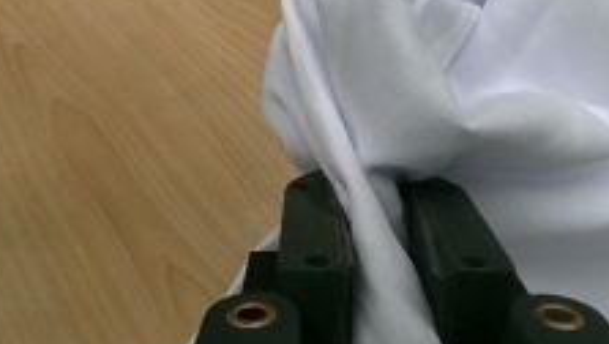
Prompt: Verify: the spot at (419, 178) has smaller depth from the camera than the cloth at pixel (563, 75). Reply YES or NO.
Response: YES

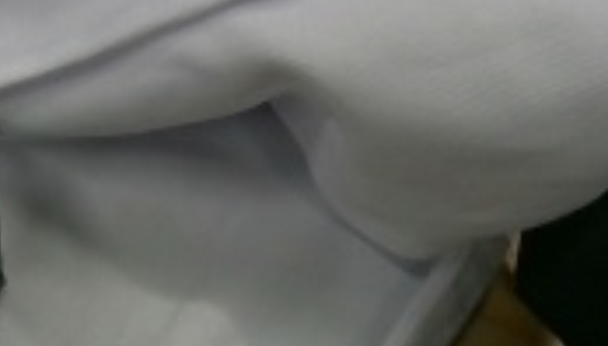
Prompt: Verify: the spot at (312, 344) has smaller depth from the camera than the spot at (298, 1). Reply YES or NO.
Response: NO

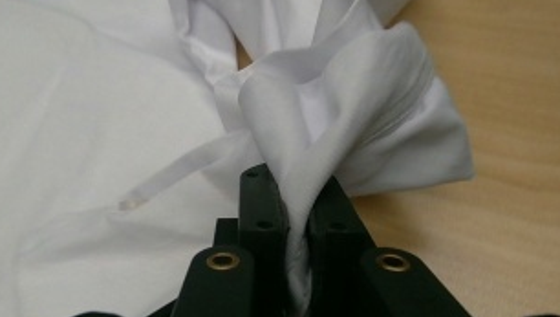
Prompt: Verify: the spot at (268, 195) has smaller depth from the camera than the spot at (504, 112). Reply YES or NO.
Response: YES

